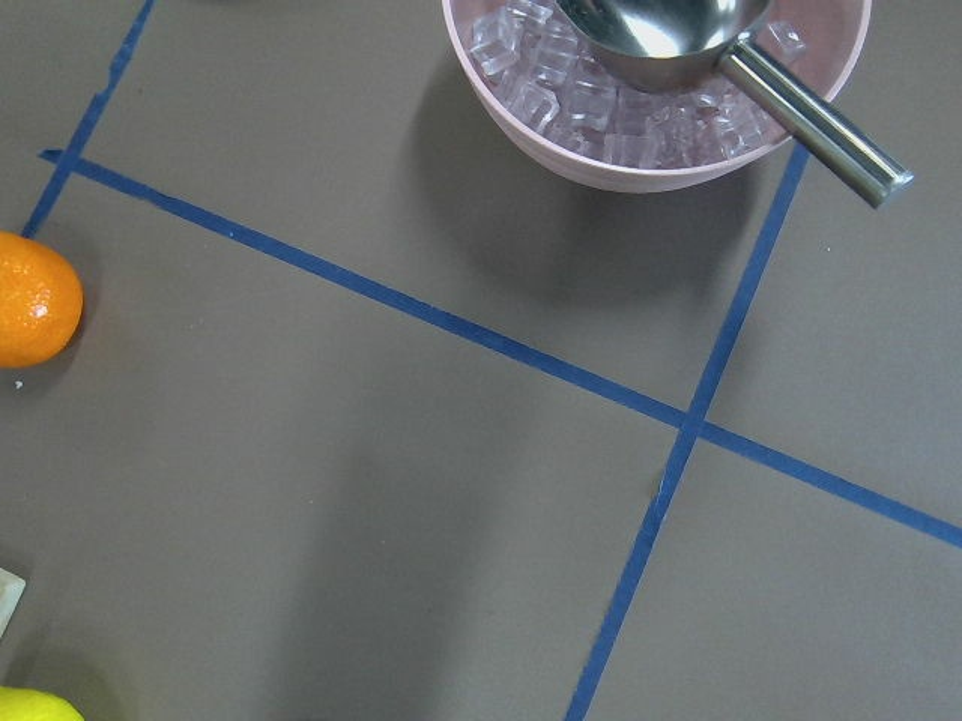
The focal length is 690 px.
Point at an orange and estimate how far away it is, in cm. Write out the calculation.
Pixel: (41, 292)
Opposite edges: (41, 245), (41, 361)
Span in the image = 361 - 245 = 116 px
Actual span ≈ 6.3 cm
Distance from the camera = focal length · actual span / span in the image = 690 · 6.3 / 116 = 37.5 cm
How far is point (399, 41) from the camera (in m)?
0.421
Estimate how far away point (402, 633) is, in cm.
37.8
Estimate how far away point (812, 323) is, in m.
0.393
